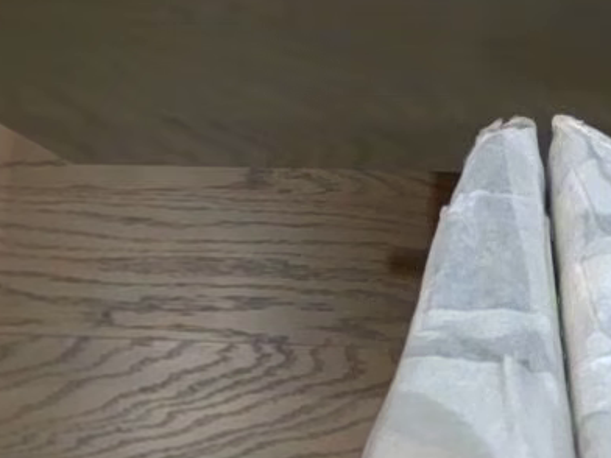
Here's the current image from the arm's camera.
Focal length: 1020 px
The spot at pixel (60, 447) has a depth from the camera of 88.2 cm.
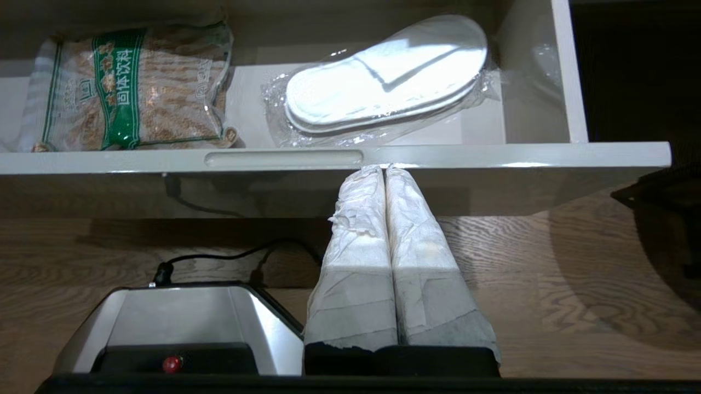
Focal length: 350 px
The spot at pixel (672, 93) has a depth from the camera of 86.6 cm.
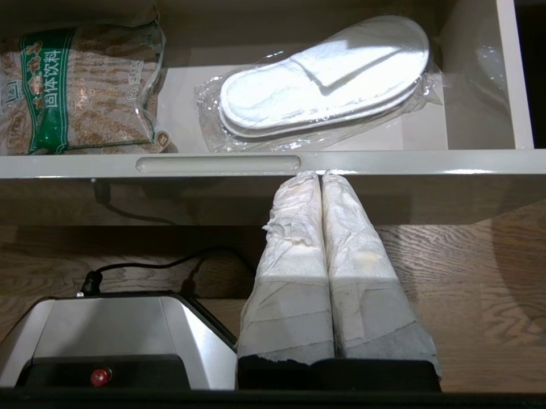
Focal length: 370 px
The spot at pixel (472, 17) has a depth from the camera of 38.2 cm.
